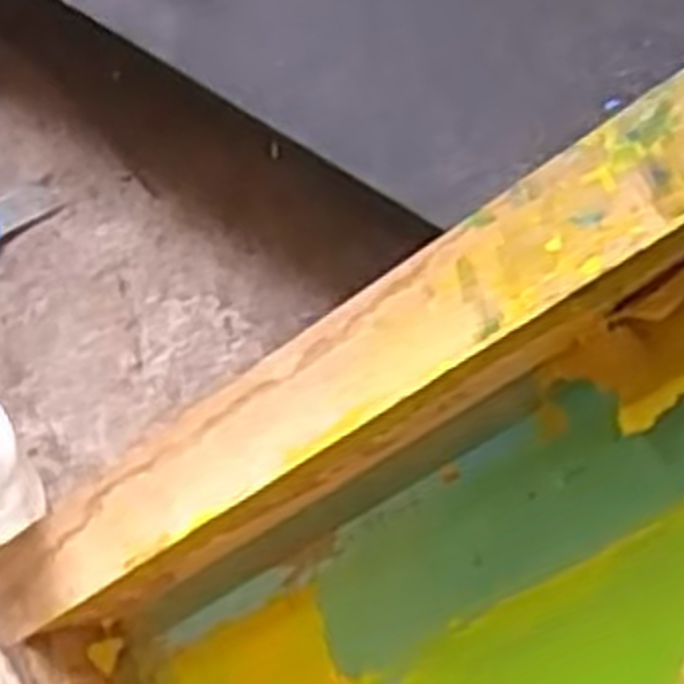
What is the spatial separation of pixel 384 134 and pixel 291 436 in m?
0.206

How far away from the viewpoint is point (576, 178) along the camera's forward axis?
1.219 ft

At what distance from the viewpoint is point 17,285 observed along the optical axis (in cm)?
58.4

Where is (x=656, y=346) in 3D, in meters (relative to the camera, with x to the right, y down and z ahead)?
(0.089, 0.000, 0.391)

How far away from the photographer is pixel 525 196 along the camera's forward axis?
380 millimetres

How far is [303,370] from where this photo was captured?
1.379 ft

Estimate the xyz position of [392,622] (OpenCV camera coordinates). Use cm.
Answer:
(1.5, 8.8, 43.9)

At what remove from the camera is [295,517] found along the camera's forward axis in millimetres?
458

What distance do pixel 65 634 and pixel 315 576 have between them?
0.352 feet

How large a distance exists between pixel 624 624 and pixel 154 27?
1.090 ft

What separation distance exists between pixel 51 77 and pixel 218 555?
28.6cm

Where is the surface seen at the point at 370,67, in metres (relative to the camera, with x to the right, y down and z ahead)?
(0.013, -0.122, 0.587)

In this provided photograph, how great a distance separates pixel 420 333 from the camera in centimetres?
39.6

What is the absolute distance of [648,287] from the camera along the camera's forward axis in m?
0.380

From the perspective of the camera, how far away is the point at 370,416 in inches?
15.96

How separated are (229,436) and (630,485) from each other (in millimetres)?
126

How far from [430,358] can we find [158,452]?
4.36 inches

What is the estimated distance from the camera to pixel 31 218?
59.7cm
